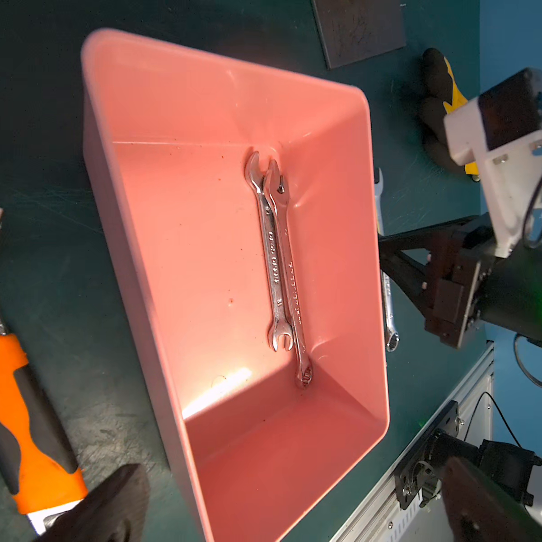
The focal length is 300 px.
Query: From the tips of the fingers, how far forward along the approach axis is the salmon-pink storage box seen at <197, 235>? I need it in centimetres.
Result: 13.8 cm from the fingertips.
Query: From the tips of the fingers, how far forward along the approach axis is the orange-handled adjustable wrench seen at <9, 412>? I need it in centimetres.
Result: 4.2 cm from the fingertips.
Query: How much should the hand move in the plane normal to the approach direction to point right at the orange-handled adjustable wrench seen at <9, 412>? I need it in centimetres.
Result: Go 13.9 cm left and 3.0 cm down.
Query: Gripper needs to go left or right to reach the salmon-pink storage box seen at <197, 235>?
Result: Going by the photo, left.
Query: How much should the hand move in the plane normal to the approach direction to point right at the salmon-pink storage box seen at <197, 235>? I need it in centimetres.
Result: Go 7.0 cm left and 2.0 cm up.
